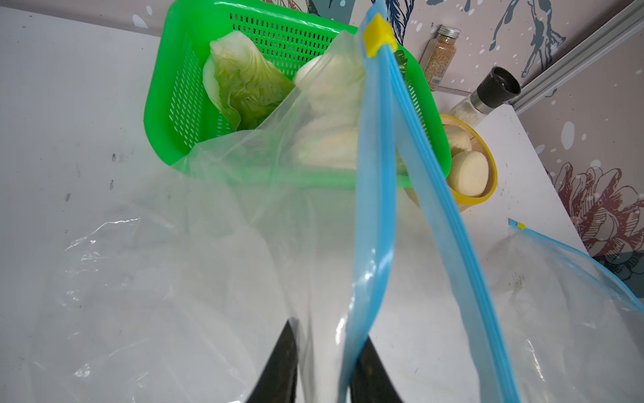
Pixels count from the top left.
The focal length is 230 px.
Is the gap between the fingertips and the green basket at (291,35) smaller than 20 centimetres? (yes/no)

No.

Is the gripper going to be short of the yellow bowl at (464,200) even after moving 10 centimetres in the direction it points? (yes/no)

Yes.

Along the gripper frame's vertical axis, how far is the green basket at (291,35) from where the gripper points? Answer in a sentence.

The up/down offset of the green basket at (291,35) from the tool axis, in the gripper's own frame, is 13.8 centimetres up.

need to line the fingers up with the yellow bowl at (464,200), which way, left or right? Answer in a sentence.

With respect to the fingers, the yellow bowl at (464,200) is located on the right.

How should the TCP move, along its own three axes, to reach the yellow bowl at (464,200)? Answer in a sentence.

The hand-frame displacement from the fingertips to the yellow bowl at (464,200) is 22.4 centimetres right, 7.6 centimetres down and 25.0 centimetres forward.

